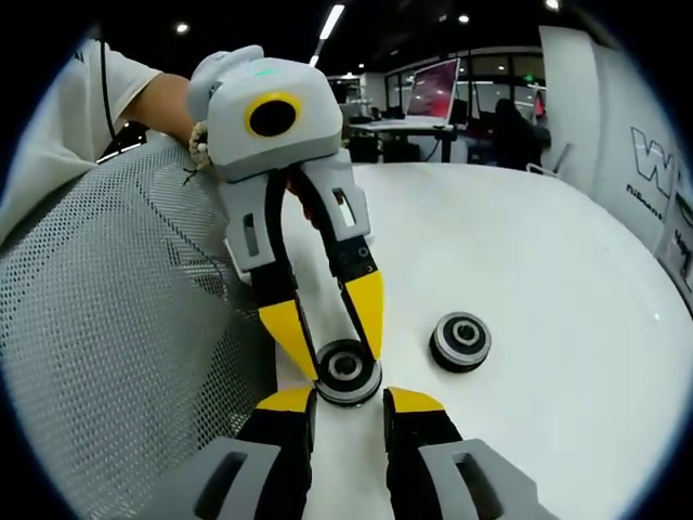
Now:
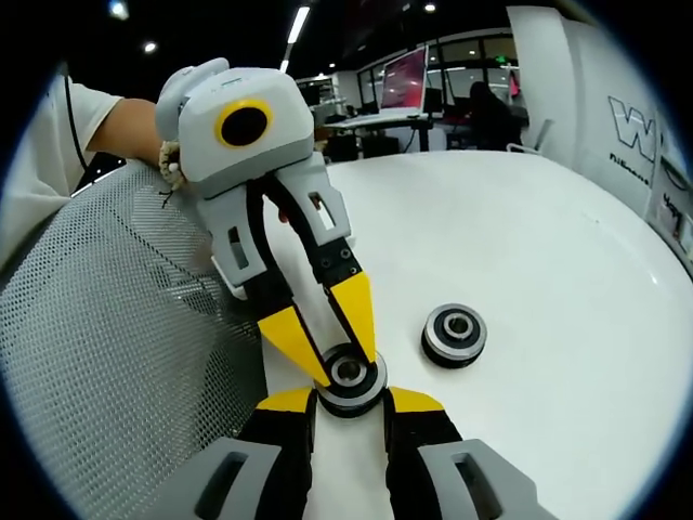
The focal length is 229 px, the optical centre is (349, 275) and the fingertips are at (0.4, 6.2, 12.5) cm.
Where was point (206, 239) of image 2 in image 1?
[223, 222]
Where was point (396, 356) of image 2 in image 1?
[403, 356]
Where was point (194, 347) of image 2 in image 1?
[202, 326]
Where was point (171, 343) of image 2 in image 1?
[180, 321]
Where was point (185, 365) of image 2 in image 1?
[193, 343]
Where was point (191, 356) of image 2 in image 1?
[199, 335]
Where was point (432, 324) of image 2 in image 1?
[442, 329]
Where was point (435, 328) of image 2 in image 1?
[444, 333]
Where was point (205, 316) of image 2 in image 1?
[214, 298]
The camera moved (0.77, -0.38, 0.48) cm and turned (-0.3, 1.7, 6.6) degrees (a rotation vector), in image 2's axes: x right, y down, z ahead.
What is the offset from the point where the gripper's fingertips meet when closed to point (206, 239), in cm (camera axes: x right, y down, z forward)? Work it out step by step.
Same point in image 1: (223, 222)
Lens distortion: too large to triangulate
Depth by eye ≈ 21.8 cm
Right of the camera ≈ -16.0 cm
Down from the camera ≈ -4.0 cm
Offset = (right, down, depth) − fingertips = (-16.0, -4.0, 21.8) − (0.4, 6.2, 12.5) = (-16.4, -10.2, 9.3) cm
Would closing now pinch that exact spot? no
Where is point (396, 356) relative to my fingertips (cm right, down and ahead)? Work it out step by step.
Same point in image 1: (403, 356)
Lens distortion: small
Corrected for the turn = (403, 356) rotated by (0.3, -1.7, -6.6) degrees = (405, 348)
Disparity in x = 405 − 396 = 9 px, too small to triangulate
Depth by eye ≈ 14.2 cm
Right of the camera ≈ 3.1 cm
Down from the camera ≈ 5.3 cm
Offset = (right, down, depth) − fingertips = (3.1, 5.3, 14.2) − (0.4, 6.2, 12.5) = (2.7, -0.9, 1.7) cm
Would closing now pinch that exact spot? no
